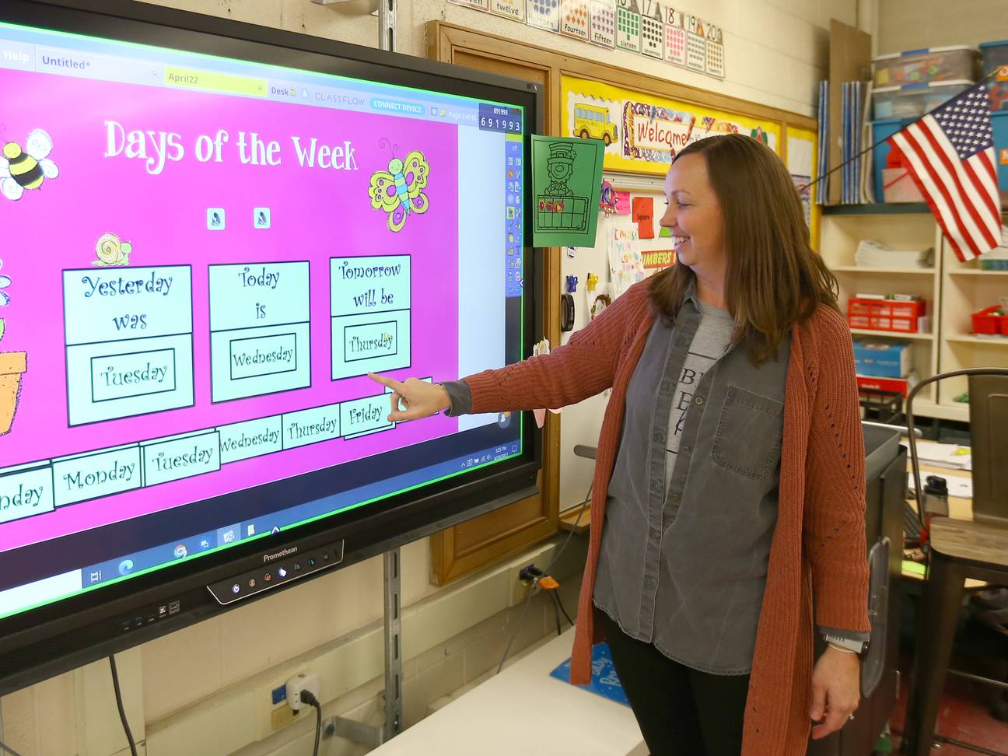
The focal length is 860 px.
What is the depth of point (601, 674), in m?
2.10
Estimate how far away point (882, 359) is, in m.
4.08
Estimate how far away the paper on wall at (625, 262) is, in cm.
281.6
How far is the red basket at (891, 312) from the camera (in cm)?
410.5
